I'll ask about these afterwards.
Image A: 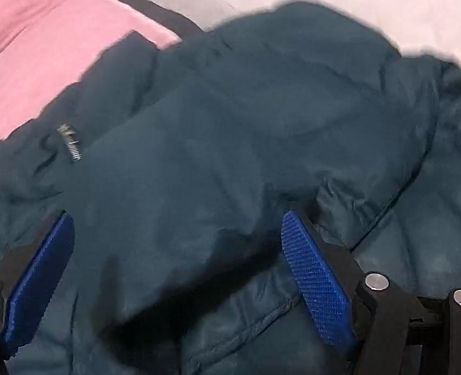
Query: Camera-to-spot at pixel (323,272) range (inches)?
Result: Close to 3.4 inches.
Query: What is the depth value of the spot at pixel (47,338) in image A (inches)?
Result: Around 7.2 inches.
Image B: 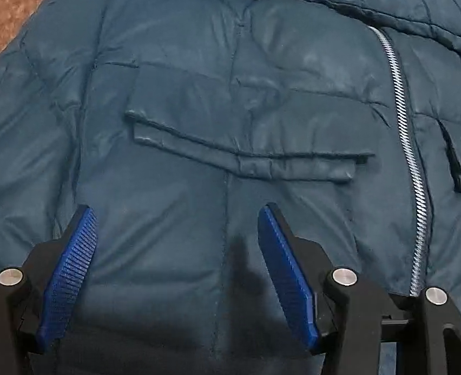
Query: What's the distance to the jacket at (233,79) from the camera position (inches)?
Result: 7.4 inches or so.
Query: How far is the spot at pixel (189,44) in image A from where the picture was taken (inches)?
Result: 12.0 inches.
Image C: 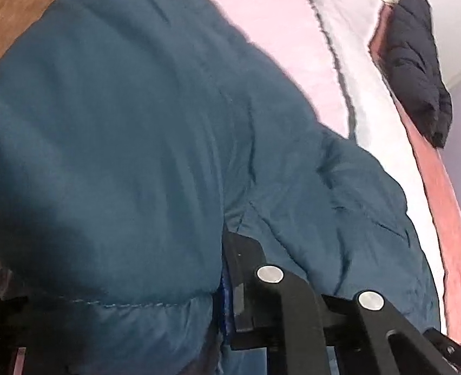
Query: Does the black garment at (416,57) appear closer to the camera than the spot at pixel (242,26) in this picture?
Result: No.
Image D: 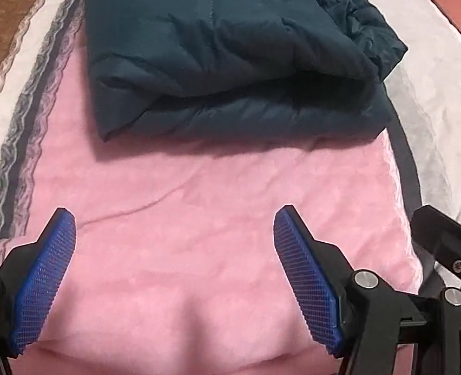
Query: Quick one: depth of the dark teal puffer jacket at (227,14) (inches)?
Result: Depth: 7.6 inches.
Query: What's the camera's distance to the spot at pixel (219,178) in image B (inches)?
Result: 6.4 inches.
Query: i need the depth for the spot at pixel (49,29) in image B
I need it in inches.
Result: Maybe 6.7 inches.
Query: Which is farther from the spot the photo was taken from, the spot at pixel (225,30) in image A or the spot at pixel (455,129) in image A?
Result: It's the spot at pixel (225,30) in image A.
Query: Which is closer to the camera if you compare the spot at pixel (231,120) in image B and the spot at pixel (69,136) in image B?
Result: Pretty sure it's the spot at pixel (69,136) in image B.
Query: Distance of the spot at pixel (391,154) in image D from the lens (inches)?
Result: Close to 13.2 inches.
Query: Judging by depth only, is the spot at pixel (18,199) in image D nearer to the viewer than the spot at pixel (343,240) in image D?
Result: Yes.
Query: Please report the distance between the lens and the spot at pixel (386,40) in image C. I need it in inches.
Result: It's about 44.3 inches away.
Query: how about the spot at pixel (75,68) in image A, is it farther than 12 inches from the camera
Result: Yes.
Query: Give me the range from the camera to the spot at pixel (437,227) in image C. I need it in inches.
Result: Its depth is about 26.3 inches.
